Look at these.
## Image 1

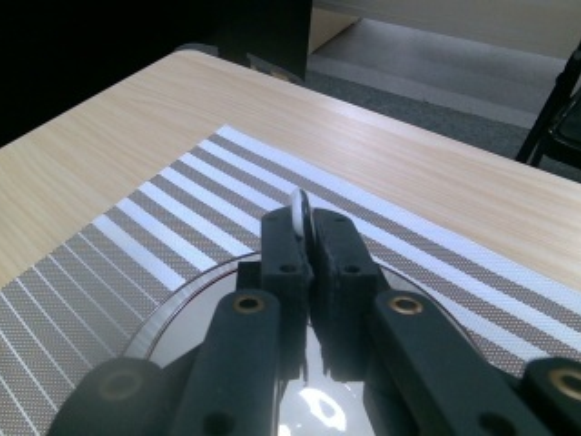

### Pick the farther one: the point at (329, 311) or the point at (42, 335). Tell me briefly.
the point at (42, 335)

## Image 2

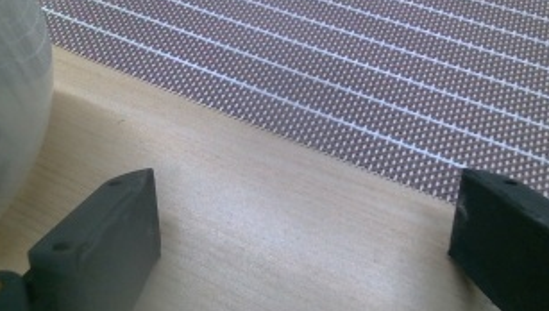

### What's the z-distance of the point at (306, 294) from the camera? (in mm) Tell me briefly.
Approximately 97 mm.

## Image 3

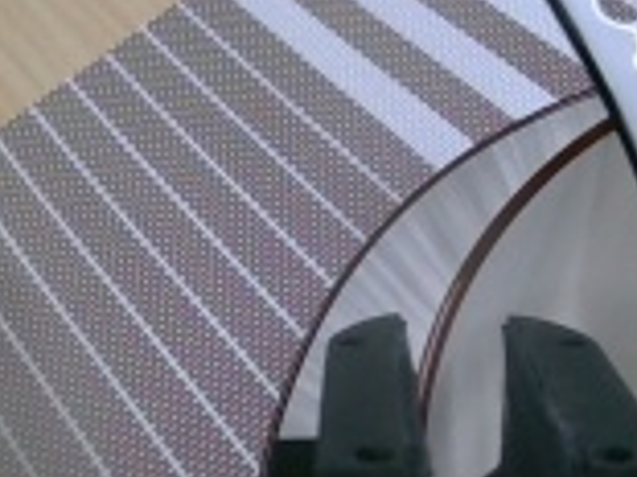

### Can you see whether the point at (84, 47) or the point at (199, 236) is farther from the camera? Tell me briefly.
The point at (84, 47).

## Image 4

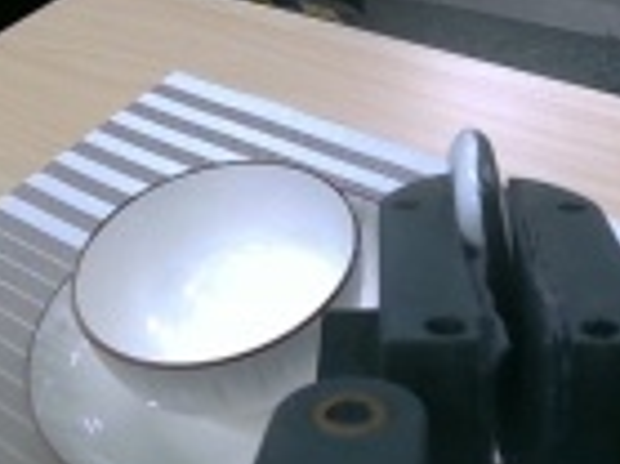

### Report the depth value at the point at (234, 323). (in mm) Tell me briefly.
Depth: 404 mm.

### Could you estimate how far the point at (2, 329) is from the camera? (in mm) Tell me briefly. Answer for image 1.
239 mm, roughly.

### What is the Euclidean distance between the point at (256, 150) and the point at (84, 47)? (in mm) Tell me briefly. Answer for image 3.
Roughly 71 mm.

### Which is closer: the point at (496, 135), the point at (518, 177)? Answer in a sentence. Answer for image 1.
The nearer one is the point at (518, 177).

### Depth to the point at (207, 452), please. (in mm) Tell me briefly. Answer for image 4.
Roughly 397 mm from the viewpoint.

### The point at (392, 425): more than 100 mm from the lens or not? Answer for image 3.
No.

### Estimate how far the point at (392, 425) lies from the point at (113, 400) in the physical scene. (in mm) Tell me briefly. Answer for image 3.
Roughly 132 mm in a straight line.

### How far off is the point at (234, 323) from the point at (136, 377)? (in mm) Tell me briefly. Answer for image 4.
Straight line: 59 mm.

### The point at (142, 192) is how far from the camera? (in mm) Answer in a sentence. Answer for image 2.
I'd say 83 mm.

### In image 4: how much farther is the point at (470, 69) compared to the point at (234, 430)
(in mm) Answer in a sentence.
I'd say 187 mm.

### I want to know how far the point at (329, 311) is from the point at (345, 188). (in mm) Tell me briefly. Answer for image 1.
Best guess: 233 mm.

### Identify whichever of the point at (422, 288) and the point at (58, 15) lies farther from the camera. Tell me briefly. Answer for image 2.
Probably the point at (58, 15).

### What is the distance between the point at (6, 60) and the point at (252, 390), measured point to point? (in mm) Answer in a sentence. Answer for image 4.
They're about 424 mm apart.

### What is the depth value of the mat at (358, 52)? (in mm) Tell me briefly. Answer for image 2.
Depth: 138 mm.

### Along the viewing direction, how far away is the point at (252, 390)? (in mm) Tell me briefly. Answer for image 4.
354 mm, roughly.

